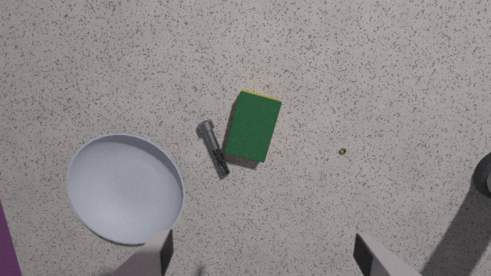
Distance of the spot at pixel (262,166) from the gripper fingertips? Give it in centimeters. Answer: Approximately 33.5 centimeters
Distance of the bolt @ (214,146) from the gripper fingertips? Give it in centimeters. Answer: Approximately 31.6 centimeters
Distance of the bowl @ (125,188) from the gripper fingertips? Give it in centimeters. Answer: Approximately 41.5 centimeters
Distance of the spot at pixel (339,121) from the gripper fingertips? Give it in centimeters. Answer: Approximately 35.4 centimeters
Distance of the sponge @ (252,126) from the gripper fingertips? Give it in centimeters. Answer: Approximately 29.1 centimeters
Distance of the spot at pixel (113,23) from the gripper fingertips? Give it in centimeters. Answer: Approximately 42.8 centimeters
